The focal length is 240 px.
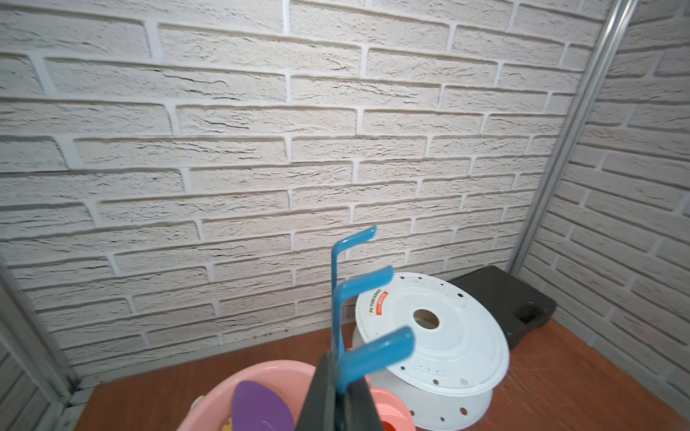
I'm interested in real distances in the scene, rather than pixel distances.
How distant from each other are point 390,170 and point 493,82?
11.22 inches

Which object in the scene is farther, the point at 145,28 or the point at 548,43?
the point at 548,43

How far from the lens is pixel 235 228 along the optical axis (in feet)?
1.56

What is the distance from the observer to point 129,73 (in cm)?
33.7

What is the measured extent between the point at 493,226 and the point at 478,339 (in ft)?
1.19

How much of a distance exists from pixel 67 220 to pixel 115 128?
167 mm

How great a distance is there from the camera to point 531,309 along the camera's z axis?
0.64 meters

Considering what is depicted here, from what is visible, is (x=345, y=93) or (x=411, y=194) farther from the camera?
(x=411, y=194)

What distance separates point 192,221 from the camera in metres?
0.45

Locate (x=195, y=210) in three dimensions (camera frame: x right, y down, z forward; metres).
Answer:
(-0.261, -0.021, 0.437)

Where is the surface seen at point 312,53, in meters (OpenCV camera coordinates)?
(-0.044, -0.258, 0.395)

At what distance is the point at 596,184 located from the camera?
599 millimetres

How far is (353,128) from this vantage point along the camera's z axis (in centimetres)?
46.6

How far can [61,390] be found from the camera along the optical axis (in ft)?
1.51

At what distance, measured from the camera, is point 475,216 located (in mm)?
679

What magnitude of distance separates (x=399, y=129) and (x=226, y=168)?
1.116ft

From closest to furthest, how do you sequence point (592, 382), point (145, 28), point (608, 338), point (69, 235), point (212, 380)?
point (145, 28) < point (69, 235) < point (212, 380) < point (592, 382) < point (608, 338)

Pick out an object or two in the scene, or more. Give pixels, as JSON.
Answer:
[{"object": "fork", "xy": [376, 355]}]
